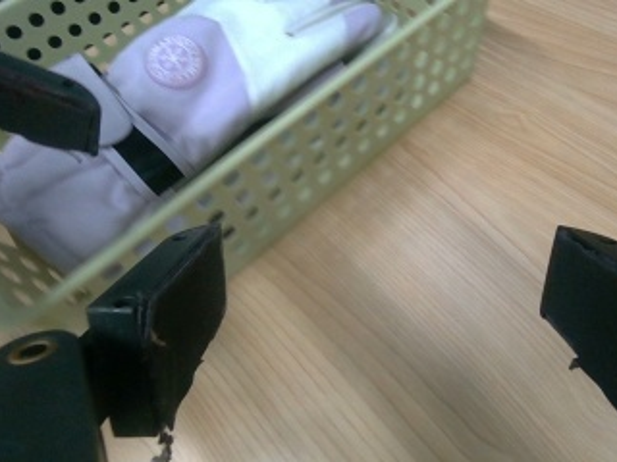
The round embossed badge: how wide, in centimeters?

2.9 centimetres

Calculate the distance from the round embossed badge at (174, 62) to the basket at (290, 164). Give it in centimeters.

8.7 centimetres

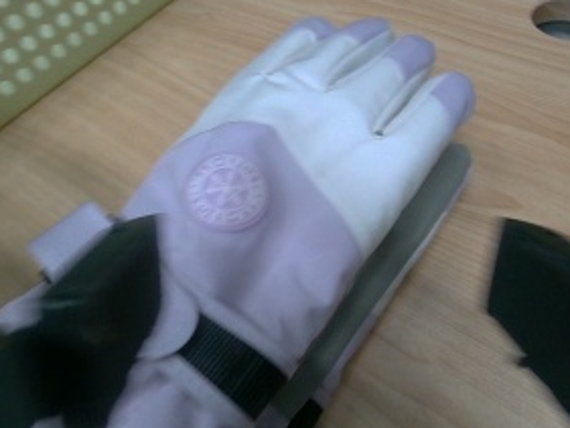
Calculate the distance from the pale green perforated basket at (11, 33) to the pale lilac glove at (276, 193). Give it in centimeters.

23.7 centimetres

